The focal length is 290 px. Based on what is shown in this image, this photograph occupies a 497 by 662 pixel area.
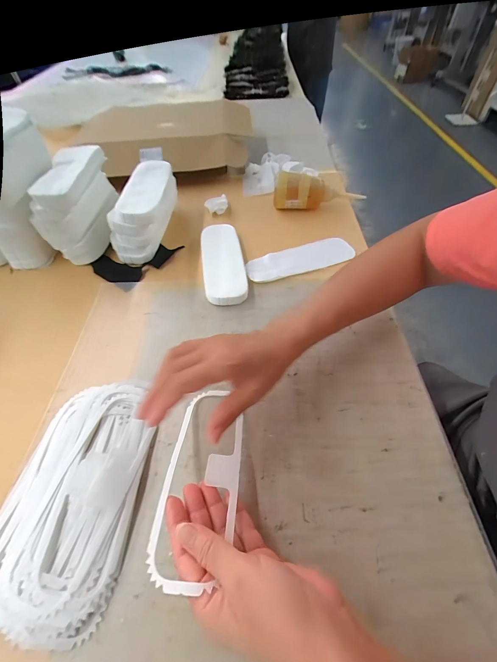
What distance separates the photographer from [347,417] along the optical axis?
0.326m

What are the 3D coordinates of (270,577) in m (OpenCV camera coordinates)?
(0.014, 0.162, 0.188)

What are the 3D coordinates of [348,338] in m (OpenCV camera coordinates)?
(0.138, 0.010, 0.392)

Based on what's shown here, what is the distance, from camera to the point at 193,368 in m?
0.250

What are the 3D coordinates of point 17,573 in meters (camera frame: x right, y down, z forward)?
(-0.195, 0.204, 0.240)

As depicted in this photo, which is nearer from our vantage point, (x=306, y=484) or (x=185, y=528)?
(x=185, y=528)

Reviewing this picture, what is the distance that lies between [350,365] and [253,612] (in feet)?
0.875

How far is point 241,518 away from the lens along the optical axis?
257mm

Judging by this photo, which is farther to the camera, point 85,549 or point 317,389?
point 317,389

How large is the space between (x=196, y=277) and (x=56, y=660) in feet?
1.401

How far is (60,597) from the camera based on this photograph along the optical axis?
0.770 feet

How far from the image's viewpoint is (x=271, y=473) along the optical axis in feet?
0.980

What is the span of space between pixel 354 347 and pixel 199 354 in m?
0.224

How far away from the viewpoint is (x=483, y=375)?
4.050ft

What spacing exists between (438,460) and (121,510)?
0.320 metres

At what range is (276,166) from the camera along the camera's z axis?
2.190 feet

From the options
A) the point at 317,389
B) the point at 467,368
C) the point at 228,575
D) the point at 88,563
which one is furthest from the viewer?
the point at 467,368

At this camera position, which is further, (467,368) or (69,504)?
(467,368)

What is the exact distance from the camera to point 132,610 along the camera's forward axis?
0.240 meters

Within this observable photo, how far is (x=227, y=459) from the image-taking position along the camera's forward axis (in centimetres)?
28.9

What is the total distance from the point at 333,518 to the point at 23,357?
0.445 m

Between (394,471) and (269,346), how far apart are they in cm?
18.2

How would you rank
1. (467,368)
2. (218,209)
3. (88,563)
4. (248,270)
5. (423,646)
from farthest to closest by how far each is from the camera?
(467,368)
(218,209)
(248,270)
(88,563)
(423,646)
